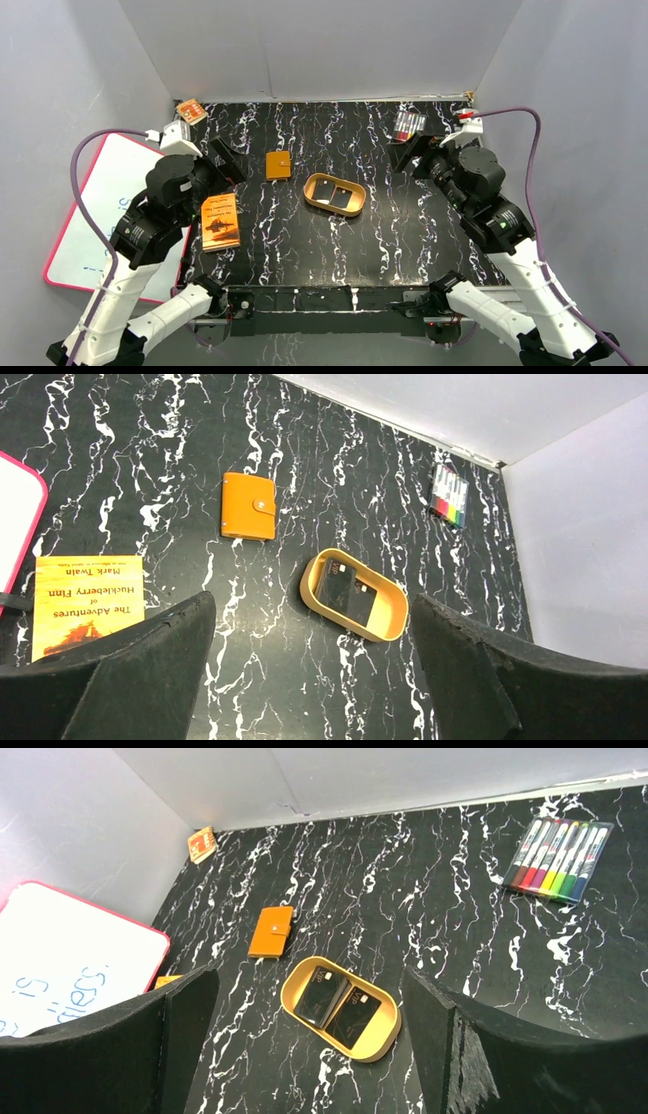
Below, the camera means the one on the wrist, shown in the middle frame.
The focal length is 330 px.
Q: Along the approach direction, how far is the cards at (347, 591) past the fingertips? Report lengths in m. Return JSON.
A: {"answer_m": 0.222}
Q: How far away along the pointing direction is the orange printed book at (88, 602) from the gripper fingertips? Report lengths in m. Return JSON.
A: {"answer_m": 0.121}
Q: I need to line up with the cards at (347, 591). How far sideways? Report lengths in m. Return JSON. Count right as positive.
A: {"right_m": 0.051}
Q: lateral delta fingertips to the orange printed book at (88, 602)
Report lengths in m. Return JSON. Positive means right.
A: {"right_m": -0.263}
